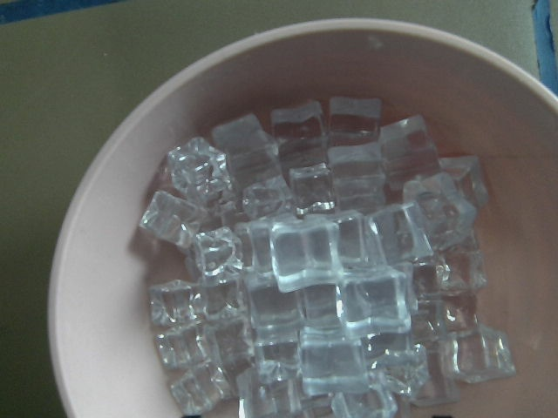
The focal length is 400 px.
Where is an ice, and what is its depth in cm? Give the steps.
Position in the image: (171, 218)
Opposite edges: (147, 207), (197, 230)
Apparent size = √((197 − 147)² + (230 − 207)²) = 55 px
Real size ≈ 2.3 cm
Distance from the camera = focal length × real size ÷ apparent size = 400 × 2.3 ÷ 55 = 16.7 cm
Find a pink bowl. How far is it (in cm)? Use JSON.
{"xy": [485, 109], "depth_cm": 15.0}
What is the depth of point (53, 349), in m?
0.14
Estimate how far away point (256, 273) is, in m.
0.18
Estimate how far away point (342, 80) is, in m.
0.16
